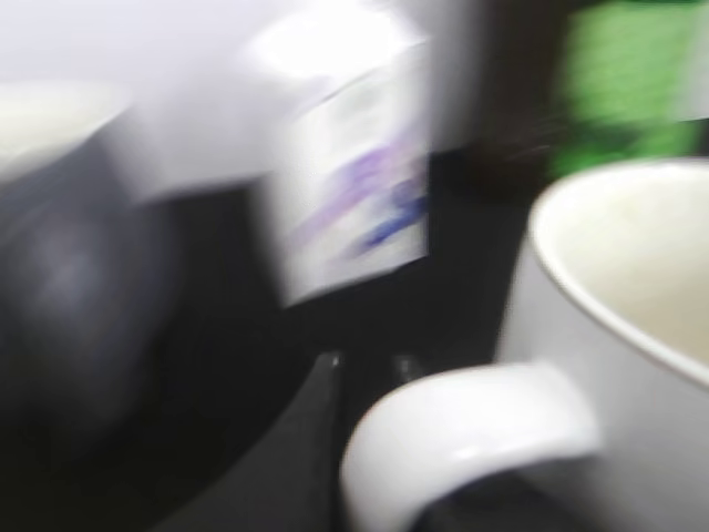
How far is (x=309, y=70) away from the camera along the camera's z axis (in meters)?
0.187

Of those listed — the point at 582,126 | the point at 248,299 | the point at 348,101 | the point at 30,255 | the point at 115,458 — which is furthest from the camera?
the point at 582,126

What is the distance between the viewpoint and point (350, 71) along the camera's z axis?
0.191 metres

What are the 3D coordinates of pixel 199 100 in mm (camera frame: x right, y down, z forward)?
(-83, -80, 296)

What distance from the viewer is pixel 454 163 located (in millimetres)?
340

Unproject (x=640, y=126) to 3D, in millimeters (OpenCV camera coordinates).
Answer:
(143, -61, 275)

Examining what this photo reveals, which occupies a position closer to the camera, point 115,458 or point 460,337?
point 115,458

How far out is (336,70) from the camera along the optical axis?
189mm

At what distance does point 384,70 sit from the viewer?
19.6 centimetres

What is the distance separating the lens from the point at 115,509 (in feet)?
0.499

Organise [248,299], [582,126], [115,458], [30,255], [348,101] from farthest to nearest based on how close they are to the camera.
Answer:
[582,126]
[248,299]
[348,101]
[115,458]
[30,255]

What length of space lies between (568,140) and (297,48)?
165 millimetres

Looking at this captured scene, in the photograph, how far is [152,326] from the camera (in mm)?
204

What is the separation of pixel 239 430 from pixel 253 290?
7.5 cm

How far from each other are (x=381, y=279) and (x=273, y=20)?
0.493ft

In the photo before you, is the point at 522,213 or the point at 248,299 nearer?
the point at 248,299

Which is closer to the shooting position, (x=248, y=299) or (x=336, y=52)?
(x=336, y=52)

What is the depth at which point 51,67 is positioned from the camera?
0.884 feet

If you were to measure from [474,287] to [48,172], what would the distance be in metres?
0.161

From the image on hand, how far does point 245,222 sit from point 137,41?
10.3 centimetres

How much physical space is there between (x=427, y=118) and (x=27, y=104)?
213 mm

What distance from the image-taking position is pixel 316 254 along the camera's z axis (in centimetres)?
21.9

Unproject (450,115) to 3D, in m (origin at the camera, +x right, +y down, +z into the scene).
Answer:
(0.059, -0.081, 0.335)
